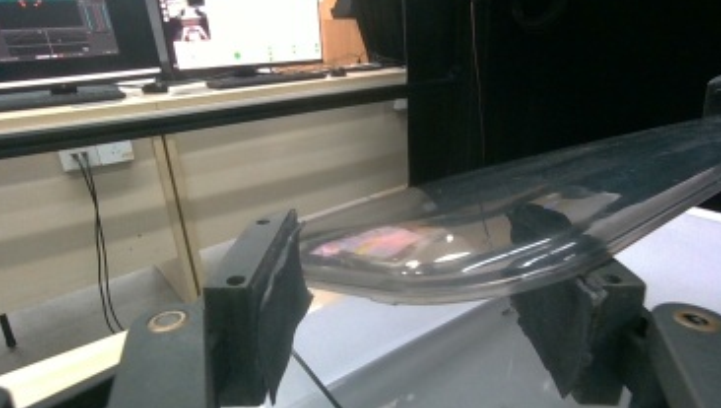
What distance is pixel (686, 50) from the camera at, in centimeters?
103.6 cm.
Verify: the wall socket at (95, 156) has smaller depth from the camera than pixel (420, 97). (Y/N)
Y.
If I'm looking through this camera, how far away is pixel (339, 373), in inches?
10.5 in.
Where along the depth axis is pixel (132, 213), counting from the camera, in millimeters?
1255 mm.
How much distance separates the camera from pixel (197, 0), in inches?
58.8 in.
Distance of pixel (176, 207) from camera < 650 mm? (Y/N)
N.
